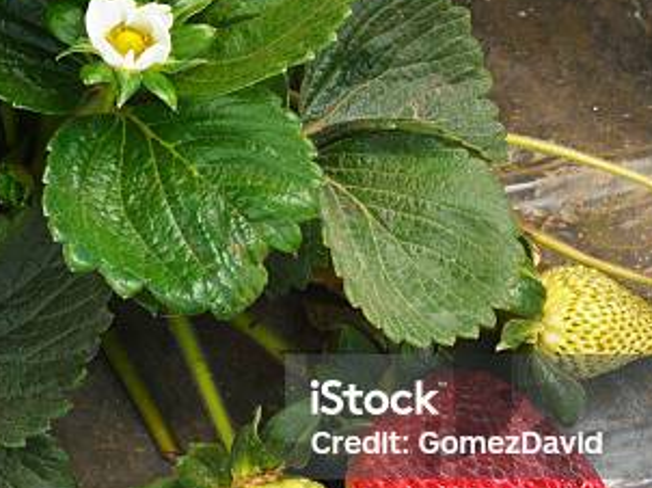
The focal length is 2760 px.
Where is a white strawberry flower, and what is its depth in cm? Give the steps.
Pixel: (130, 33)
Endpoints: (85, 16), (169, 46)
Size in pixels = sqrt((169 - 85)^2 + (46 - 16)^2) = 89 px
Actual size: about 1.6 cm
Depth = focal length * actual size / size in pixels = 2760 * 1.6 / 89 = 49.6 cm
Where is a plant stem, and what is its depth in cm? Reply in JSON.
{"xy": [612, 266], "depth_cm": 58.4}
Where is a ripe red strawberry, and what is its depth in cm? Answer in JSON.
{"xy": [482, 486], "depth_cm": 55.2}
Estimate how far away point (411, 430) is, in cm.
55.9
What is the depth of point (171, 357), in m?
0.592
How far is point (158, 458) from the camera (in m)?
0.582
